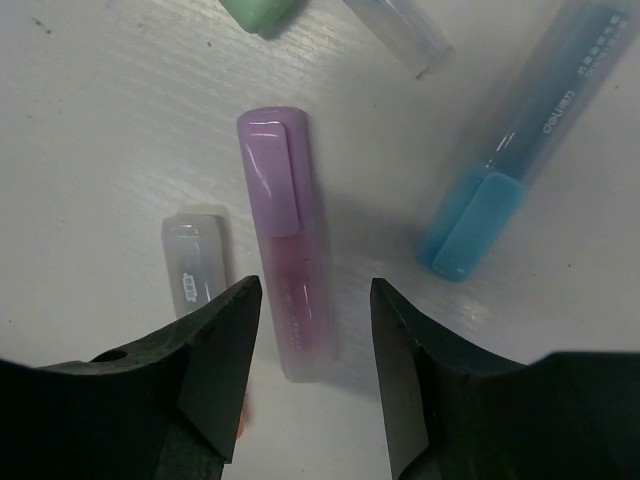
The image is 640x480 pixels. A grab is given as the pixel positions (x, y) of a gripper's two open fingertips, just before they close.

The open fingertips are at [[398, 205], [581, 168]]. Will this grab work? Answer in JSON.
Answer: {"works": false, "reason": "slips"}

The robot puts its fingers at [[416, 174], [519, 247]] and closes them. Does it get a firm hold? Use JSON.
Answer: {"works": true}

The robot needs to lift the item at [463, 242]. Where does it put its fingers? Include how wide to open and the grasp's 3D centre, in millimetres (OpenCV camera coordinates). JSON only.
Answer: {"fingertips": [[449, 142], [545, 200]], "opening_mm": 42, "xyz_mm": [61, -24, 141]}

